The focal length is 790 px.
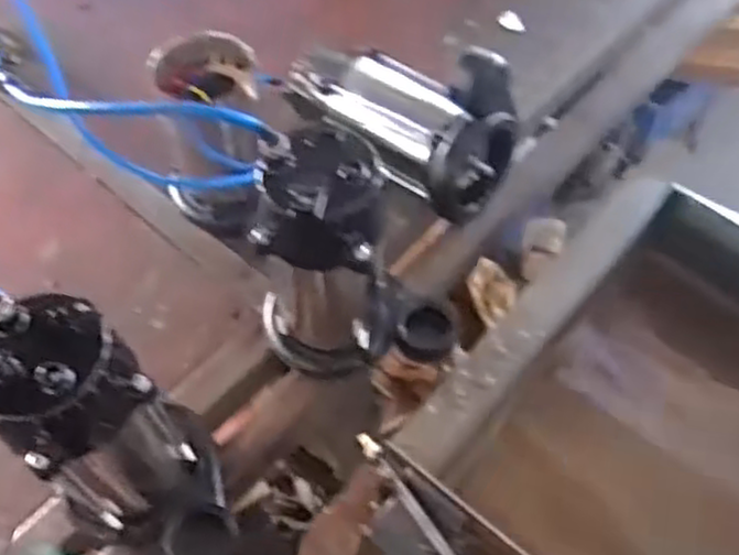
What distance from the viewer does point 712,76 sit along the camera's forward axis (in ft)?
5.262

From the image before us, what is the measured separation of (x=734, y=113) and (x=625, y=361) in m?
1.473

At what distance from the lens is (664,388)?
2.617ft

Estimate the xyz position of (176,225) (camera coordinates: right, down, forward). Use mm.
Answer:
(-189, -51, 780)

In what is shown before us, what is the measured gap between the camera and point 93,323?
0.488 meters

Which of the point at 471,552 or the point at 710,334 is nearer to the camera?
the point at 471,552

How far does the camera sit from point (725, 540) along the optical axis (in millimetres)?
723

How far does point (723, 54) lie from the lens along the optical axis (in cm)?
156.5

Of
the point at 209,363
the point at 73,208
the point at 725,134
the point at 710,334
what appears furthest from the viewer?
the point at 725,134

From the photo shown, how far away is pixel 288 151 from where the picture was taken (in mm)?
536

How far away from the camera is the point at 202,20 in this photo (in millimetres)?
969

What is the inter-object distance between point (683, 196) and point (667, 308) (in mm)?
182

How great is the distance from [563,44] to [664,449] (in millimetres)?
471

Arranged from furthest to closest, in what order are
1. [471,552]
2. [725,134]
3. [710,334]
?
[725,134], [710,334], [471,552]

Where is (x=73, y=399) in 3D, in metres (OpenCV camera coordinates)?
(-0.172, 0.071, 0.464)

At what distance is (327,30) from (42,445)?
0.643m

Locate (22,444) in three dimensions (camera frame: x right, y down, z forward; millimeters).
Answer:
(-208, 100, 482)

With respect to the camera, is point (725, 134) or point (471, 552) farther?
point (725, 134)

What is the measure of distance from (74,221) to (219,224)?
0.160 m

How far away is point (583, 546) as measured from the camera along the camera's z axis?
783mm

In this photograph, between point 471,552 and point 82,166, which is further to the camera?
point 82,166

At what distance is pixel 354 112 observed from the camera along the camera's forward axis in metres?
0.800

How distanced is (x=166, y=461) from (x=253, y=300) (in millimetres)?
180
